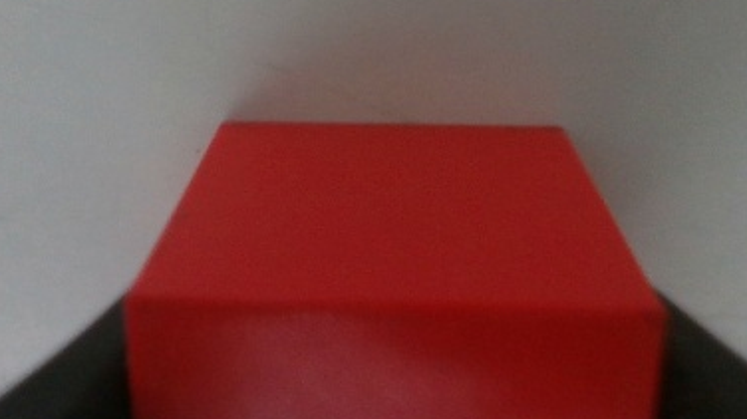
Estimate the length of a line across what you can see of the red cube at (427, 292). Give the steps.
Physical span ≈ 5.3 cm
Opposite edges: (130, 292), (652, 292)
Apparent span = 652 - 130 = 522 px
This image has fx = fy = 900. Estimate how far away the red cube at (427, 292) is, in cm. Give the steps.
Distance from the camera = focal length * physical span / apparent span = 900 * 5.3 / 522 = 9.1 cm
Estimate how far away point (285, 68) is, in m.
0.132
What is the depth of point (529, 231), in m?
0.103
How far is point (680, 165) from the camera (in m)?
0.137
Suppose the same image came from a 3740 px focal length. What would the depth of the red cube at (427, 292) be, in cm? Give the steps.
Distance from the camera = focal length * physical span / apparent span = 3740 * 5.3 / 522 = 38.0 cm
